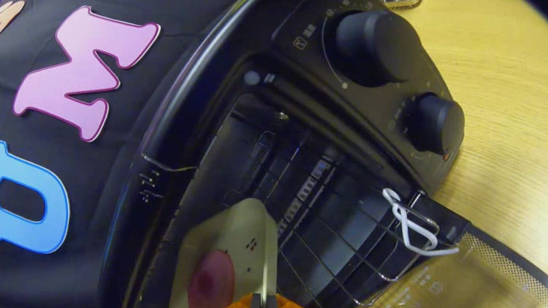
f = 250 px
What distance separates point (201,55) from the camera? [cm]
6.8

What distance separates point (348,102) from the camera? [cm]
9.1

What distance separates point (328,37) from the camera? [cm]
7.7

